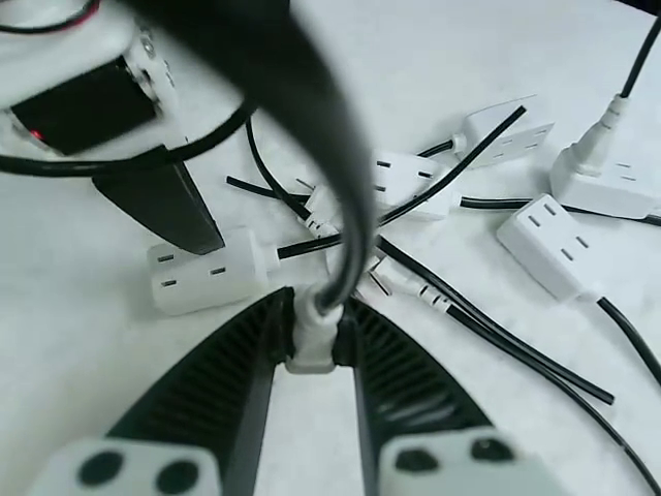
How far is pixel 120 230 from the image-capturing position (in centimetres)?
22.7

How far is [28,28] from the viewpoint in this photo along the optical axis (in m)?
0.10

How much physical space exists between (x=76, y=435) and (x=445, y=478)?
0.553ft

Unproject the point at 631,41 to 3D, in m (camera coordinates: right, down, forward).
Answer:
(0.205, -0.146, 0.328)

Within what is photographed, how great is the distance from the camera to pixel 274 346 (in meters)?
0.12

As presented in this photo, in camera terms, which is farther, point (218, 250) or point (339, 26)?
point (339, 26)

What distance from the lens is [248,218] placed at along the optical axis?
0.24 meters

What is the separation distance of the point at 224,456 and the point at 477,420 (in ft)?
0.15

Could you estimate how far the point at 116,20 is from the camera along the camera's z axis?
11.1cm

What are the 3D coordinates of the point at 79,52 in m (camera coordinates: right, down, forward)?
(-0.062, -0.046, 0.111)

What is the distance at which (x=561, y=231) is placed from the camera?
0.22m

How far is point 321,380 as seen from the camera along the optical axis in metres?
0.20

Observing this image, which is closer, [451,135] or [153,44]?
[153,44]

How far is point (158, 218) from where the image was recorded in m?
0.16

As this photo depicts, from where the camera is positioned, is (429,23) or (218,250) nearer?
(218,250)

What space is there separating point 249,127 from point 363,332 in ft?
0.59

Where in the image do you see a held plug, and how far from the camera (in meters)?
(310, 349), 0.122 meters

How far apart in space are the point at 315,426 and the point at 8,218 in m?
0.18
